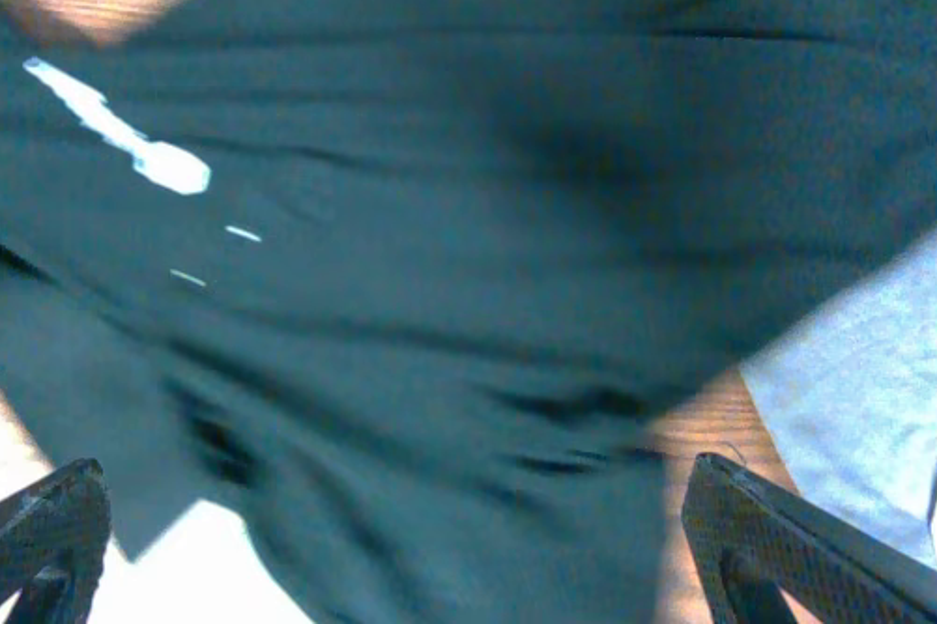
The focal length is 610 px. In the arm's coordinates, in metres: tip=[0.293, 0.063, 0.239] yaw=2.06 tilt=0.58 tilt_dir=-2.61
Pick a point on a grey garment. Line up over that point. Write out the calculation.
Grey garment: pixel (851, 382)
Going straight down, the gripper lands at: (406, 411)
Offset right in the picture: about 0.238 m
Offset up in the picture: about 0.016 m
Picture right, in the arm's axes = (cos(yaw), sin(yaw)) = (cos(2.06), sin(2.06)) = (-0.470, 0.883)
Picture up, in the arm's axes = (-sin(yaw), cos(yaw)) = (-0.883, -0.470)
Move = offset right * picture right + offset up * picture up = 0.238 * (-0.470, 0.883) + 0.016 * (-0.883, -0.470) = (-0.126, 0.203) m
Target = tip + move = (0.293, 0.063) + (-0.126, 0.203) = (0.167, 0.266) m
Length of the move = sqrt((-0.126)^2 + 0.203^2) = 0.239 m
Lined up before moving (within 0.02 m)? 0.239 >= 0.02, so no
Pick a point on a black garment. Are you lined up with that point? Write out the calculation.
Black garment: pixel (569, 157)
Going straight down, the gripper lands at: (406, 411)
Offset right in the picture: about 0.095 m
Offset up in the picture: about 0.145 m
Picture right, in the arm's axes = (cos(yaw), sin(yaw)) = (cos(2.06), sin(2.06)) = (-0.470, 0.883)
Picture up, in the arm's axes = (-sin(yaw), cos(yaw)) = (-0.883, -0.470)
Move = offset right * picture right + offset up * picture up = 0.095 * (-0.470, 0.883) + 0.145 * (-0.883, -0.470) = (-0.173, 0.016) m
Target = tip + move = (0.293, 0.063) + (-0.173, 0.016) = (0.120, 0.079) m
Length of the move = sqrt((-0.173)^2 + 0.016^2) = 0.174 m
Lined up (within 0.02 m)? 0.174 >= 0.02, so no
